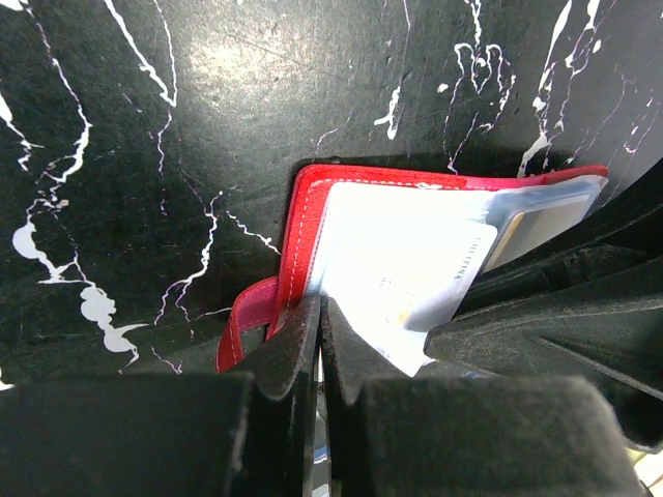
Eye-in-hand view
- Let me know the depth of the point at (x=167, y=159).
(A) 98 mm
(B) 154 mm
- (A) 98 mm
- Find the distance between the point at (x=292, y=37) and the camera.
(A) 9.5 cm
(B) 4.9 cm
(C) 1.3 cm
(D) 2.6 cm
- (A) 9.5 cm
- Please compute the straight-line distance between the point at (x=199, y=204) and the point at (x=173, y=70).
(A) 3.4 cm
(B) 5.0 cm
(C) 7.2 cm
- (A) 3.4 cm
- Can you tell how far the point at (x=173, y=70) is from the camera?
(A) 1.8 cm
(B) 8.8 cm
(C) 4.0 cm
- (B) 8.8 cm
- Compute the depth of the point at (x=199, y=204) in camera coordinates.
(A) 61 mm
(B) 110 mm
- (B) 110 mm
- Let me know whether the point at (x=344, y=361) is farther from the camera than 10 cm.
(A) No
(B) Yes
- (A) No
